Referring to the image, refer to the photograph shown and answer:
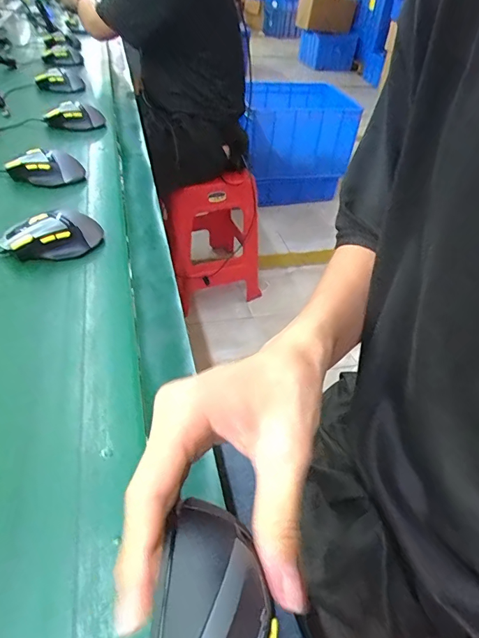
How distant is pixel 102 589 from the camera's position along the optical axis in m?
0.264

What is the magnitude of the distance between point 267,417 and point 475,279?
0.128 metres

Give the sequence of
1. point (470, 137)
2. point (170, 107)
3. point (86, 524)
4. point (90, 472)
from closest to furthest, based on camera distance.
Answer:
point (470, 137) < point (86, 524) < point (90, 472) < point (170, 107)

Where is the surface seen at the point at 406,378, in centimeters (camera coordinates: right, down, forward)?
(10.8, 3.9, 27.2)

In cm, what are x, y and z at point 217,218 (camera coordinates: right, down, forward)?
(-8.9, -40.5, 170.7)

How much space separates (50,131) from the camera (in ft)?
2.725

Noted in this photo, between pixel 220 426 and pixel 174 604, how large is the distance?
72 millimetres

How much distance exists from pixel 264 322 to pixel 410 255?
1298 mm

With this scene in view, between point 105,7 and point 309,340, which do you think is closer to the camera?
point 309,340

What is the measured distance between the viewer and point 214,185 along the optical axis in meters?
1.296

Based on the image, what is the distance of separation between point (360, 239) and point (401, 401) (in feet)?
0.512

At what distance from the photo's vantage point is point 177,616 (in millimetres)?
143

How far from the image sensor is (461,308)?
22.6 cm

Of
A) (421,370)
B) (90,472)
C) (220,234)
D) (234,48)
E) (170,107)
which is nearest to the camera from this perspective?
(421,370)

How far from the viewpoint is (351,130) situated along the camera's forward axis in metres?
2.132

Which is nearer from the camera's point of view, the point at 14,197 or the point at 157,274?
the point at 157,274

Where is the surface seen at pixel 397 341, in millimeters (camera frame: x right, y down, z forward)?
(105, 15, 280)

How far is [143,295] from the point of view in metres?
0.479

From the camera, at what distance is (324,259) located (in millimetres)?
1895

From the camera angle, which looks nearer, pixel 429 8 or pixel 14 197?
pixel 429 8

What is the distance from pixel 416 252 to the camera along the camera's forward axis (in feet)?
0.873

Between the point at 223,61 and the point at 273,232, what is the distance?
38.75 inches

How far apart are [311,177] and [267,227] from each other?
0.344 m
